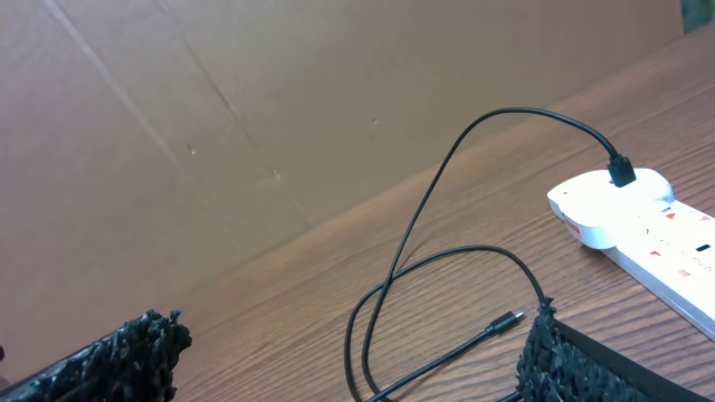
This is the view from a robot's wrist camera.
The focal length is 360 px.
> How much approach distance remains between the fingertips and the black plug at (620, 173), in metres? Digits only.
0.183
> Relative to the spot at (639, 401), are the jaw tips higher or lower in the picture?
higher
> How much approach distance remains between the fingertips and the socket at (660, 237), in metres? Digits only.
0.155
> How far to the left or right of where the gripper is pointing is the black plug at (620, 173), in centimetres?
19.8 right
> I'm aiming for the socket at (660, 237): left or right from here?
right
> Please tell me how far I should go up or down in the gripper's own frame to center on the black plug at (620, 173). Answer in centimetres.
2.3 down
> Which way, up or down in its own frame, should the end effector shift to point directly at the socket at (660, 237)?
down
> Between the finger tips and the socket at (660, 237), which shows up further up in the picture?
the socket at (660, 237)
